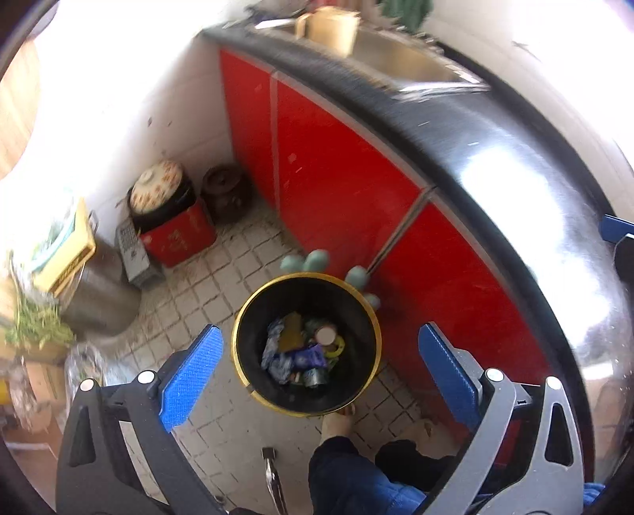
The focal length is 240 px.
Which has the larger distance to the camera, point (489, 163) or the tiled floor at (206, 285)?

the tiled floor at (206, 285)

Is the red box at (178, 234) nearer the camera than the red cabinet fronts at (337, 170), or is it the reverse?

the red cabinet fronts

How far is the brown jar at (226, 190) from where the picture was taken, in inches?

33.2 in

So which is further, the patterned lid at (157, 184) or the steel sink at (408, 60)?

the patterned lid

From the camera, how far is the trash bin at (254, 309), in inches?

16.3 in

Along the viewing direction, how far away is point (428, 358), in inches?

3.7 in

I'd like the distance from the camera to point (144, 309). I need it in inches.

31.4 in

